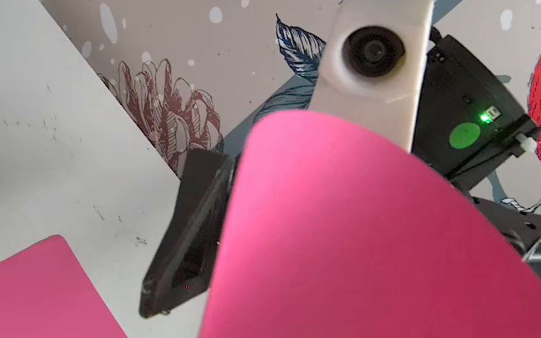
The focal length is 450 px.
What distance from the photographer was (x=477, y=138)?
0.242m

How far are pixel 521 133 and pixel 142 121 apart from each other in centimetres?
67.2

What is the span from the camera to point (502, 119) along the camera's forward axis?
23.8 centimetres

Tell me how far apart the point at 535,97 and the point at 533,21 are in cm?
9.6

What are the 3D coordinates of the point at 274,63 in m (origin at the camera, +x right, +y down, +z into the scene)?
(-0.001, -0.158, 0.744)

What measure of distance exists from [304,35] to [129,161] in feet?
1.070

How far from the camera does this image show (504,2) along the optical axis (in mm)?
677

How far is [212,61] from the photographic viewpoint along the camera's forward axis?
759 mm

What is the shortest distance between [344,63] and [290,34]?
1.906 feet

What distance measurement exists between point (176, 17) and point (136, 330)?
0.494 meters

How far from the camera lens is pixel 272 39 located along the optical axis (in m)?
0.734

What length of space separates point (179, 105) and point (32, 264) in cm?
43.8

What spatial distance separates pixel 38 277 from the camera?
398 mm

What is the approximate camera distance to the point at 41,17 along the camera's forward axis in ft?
2.240

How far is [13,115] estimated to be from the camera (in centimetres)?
49.9

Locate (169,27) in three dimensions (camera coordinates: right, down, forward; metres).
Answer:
(-0.178, -0.227, 0.758)

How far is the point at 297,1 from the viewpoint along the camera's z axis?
28.12 inches

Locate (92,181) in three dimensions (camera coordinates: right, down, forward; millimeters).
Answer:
(-231, 15, 548)
